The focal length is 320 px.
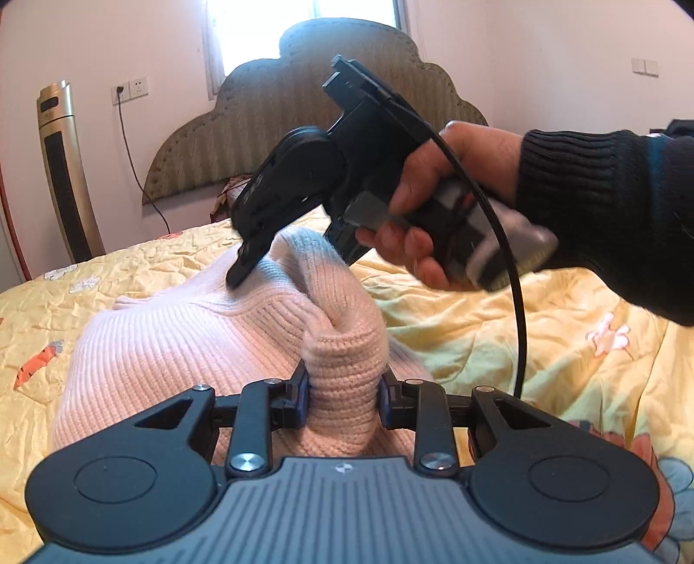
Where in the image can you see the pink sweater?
(182, 343)

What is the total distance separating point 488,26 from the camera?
1.503m

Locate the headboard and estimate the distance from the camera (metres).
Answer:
[304,104], 1.321 metres

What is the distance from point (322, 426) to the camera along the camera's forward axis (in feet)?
0.388

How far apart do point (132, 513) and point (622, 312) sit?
37.8 centimetres

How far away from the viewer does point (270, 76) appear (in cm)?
120.0

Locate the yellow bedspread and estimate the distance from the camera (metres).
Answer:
(557, 343), 0.227 metres

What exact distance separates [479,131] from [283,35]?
150.4 centimetres

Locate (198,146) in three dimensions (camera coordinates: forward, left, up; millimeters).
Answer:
(1201, 623, 608)

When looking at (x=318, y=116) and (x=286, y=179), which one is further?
(x=318, y=116)

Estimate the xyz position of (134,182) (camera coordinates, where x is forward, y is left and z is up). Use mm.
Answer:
(1137, 897, 457)

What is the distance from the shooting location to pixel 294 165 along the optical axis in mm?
164

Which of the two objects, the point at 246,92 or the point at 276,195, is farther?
the point at 246,92

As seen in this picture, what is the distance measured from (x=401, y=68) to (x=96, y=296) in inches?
68.39

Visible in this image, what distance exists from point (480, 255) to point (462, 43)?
2.202 metres

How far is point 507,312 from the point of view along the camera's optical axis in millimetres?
277

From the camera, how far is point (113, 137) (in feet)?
3.335

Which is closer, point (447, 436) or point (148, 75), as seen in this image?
point (447, 436)

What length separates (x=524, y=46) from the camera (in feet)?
4.488

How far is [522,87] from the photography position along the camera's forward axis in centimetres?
155.4
